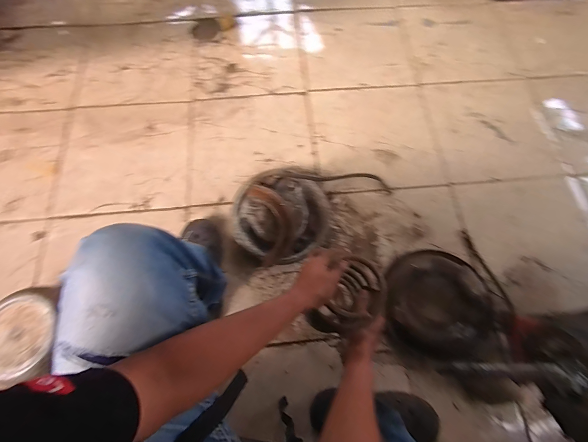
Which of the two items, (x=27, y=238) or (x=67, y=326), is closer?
(x=67, y=326)

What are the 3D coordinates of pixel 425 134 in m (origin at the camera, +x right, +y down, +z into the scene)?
(0.438, -0.288, 0.969)

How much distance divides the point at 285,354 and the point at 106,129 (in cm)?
93.2

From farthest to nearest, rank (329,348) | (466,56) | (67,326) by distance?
(466,56)
(329,348)
(67,326)

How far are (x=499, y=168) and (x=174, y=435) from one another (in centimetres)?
105.8

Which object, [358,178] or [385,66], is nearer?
[358,178]

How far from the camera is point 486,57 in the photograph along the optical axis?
1112 mm

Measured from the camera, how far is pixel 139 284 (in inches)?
13.55

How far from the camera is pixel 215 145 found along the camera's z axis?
948 mm

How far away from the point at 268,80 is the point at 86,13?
0.81m

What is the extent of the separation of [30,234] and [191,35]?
906 mm

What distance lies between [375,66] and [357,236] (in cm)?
66.6

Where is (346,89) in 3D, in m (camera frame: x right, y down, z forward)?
(0.184, -0.461, 1.026)

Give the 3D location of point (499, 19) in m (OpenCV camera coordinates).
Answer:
(0.829, -0.810, 1.175)

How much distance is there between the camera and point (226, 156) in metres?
0.94

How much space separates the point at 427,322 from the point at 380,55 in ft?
3.12

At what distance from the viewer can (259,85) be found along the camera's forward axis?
1.06 metres

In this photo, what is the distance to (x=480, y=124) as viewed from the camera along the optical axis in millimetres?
975

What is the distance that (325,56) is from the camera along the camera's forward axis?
1.10 meters

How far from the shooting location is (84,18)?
117.6 cm

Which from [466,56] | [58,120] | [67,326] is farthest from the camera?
[466,56]

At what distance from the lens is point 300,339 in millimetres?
748

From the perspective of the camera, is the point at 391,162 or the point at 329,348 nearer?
the point at 329,348
